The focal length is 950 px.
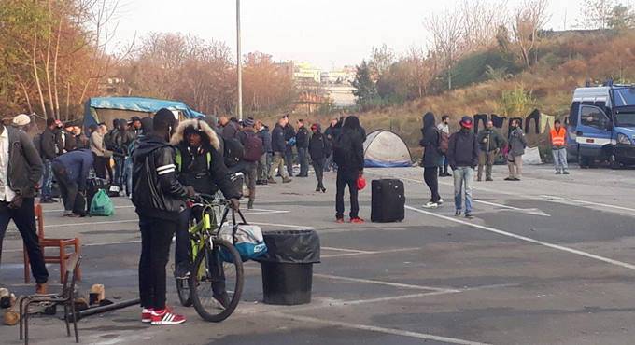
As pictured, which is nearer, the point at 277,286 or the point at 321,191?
the point at 277,286

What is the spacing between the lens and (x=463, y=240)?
14250mm

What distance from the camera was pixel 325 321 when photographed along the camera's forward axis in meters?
8.49

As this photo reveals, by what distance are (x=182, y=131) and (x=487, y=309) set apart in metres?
3.34

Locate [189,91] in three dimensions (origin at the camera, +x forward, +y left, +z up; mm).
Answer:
(65375, 8871, 5581)

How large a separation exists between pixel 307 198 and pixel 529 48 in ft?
145

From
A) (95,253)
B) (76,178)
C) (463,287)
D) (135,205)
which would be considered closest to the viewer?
(135,205)

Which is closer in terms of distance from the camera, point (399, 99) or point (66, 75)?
point (66, 75)

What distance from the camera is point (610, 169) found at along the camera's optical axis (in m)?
31.7

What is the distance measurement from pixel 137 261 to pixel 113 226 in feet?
13.9

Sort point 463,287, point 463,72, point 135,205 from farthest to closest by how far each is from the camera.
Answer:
point 463,72, point 463,287, point 135,205

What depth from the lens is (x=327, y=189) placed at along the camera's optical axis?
2412cm

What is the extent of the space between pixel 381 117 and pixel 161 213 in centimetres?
4871

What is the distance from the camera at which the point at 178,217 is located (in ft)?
27.8

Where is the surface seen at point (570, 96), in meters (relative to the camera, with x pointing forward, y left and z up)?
(48.16, -12.86, 3.87)

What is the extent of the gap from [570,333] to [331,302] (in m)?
2.42

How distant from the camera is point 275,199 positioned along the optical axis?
21578 mm

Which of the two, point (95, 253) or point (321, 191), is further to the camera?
point (321, 191)

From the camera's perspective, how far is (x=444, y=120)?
1126 inches

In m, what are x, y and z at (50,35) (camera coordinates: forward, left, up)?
(37.94, 10.69, 5.48)

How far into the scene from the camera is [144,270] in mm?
8422

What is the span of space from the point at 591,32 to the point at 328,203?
161 ft

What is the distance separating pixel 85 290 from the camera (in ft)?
33.7
